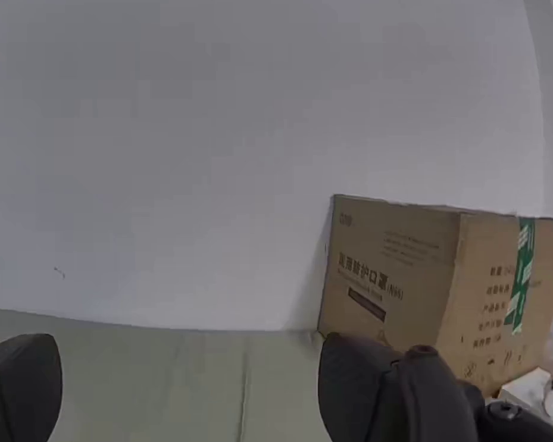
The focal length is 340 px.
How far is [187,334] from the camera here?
106.1cm

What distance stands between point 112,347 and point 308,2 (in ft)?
4.44

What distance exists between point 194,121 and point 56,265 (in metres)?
0.68

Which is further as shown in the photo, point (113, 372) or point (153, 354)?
point (153, 354)

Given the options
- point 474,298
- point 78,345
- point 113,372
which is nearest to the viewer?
point 474,298

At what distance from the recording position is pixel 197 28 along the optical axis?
3.267ft

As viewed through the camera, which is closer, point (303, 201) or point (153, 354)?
point (153, 354)

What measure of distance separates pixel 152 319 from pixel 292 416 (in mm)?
600

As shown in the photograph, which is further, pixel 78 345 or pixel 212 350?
pixel 212 350

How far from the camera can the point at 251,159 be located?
3.634 feet

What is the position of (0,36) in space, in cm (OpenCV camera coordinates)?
(-93.1, -65.5, 77.7)

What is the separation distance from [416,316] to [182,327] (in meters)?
0.75

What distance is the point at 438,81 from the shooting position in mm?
1278

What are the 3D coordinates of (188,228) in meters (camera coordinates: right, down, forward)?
(-0.282, 0.027, 1.073)

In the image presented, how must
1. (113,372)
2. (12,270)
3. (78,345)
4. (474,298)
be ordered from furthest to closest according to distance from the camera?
1. (12,270)
2. (78,345)
3. (113,372)
4. (474,298)

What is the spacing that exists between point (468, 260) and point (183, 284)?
33.34 inches

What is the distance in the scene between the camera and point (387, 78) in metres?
1.21

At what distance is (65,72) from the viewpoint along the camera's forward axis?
2.888 feet

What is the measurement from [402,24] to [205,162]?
99.8 cm

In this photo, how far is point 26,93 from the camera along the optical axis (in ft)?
2.77

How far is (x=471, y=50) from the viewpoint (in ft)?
4.33

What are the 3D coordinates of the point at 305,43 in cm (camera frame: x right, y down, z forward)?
(12.9, -62.5, 111.1)

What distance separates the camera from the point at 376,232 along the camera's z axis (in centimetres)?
94.0
